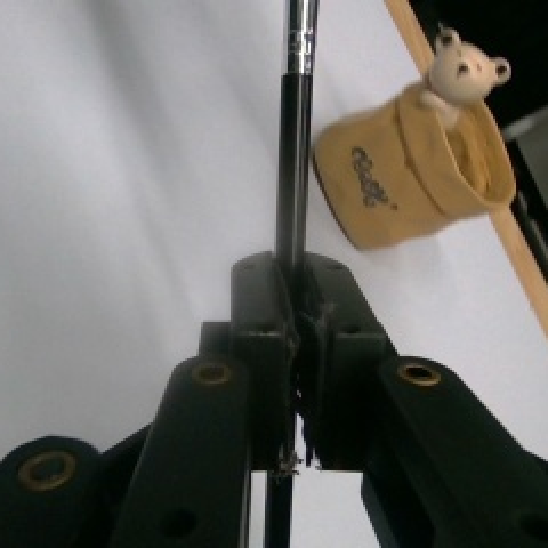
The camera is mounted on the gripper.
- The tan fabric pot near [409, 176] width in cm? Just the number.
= 6.9
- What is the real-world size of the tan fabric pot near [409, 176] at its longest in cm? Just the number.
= 9.9
